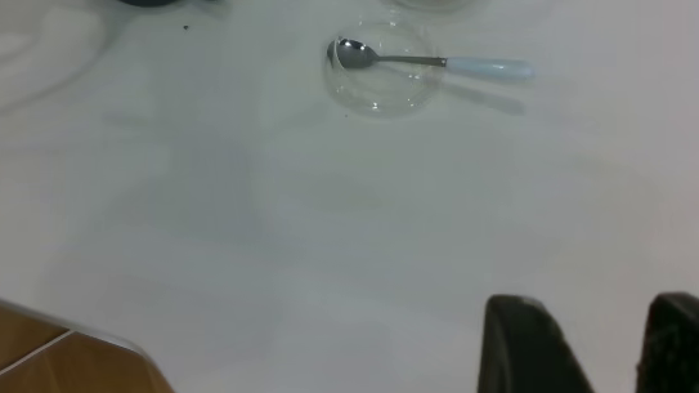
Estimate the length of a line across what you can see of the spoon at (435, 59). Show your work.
Actual span ≈ 14.8 cm
Opposite edges: (327, 52), (532, 67)
Span in pixels = √((532 - 327)² + (67 - 52)²) = 206 px
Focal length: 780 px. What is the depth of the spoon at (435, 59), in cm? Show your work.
Distance from the camera = focal length · actual span / span in pixels = 780 · 14.8 / 206 = 56.0 cm
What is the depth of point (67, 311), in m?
0.486
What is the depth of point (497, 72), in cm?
56.5
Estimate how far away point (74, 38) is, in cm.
59.8
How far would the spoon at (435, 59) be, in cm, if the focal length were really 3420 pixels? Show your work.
Distance from the camera = focal length · actual span / span in pixels = 3420 · 14.8 / 206 = 245.7 cm
